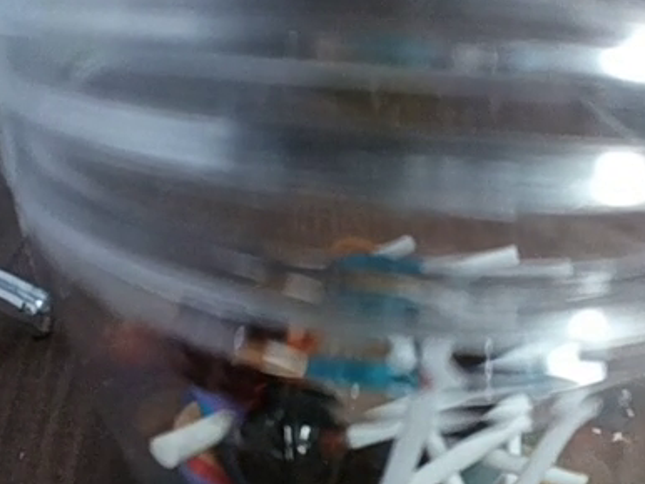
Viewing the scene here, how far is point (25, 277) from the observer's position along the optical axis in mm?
179

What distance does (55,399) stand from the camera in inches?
5.51

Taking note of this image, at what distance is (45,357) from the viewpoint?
151mm

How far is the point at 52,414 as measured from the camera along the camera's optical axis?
5.33 inches

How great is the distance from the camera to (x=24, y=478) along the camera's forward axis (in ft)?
0.390

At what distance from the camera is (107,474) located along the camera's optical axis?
0.404 feet

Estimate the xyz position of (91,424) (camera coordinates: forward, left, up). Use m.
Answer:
(0.135, 0.061, -0.048)

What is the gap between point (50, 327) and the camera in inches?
6.22

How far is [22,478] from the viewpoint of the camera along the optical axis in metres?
0.119

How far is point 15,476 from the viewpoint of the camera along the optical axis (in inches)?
4.68
